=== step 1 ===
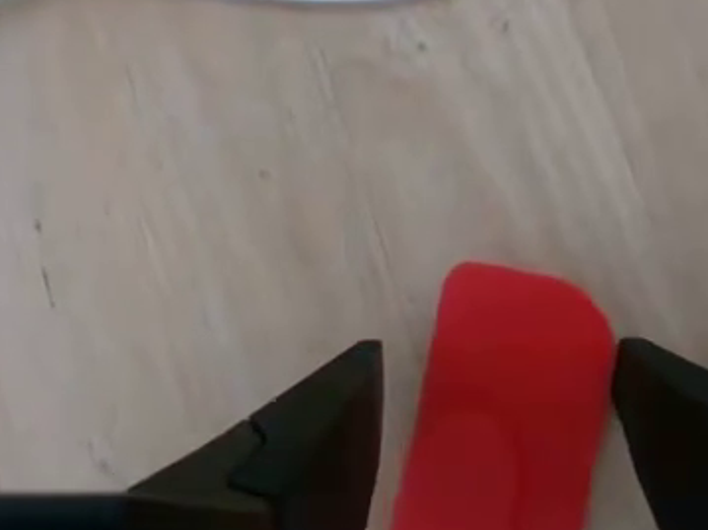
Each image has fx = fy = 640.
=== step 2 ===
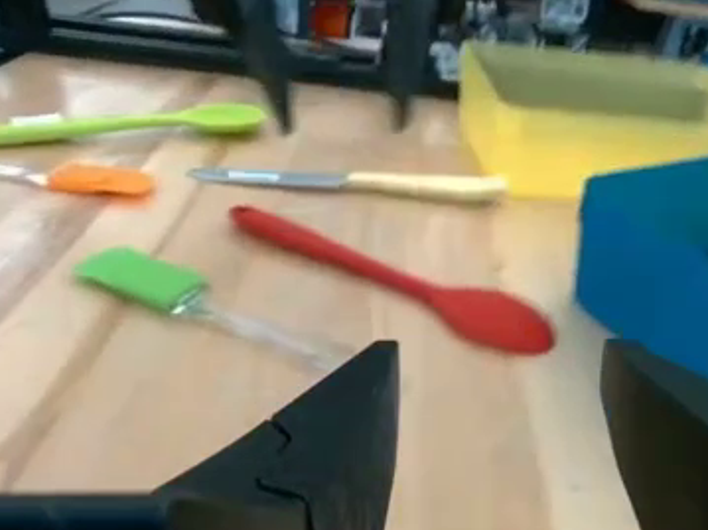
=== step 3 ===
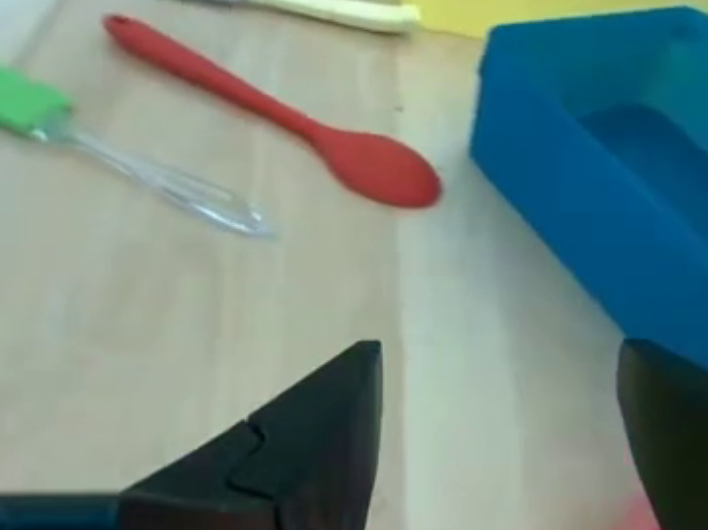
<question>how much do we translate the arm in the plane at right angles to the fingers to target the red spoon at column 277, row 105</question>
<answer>left: 4 inches / up: 0 inches</answer>
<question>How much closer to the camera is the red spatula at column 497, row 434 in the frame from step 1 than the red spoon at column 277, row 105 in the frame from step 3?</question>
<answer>9 inches</answer>
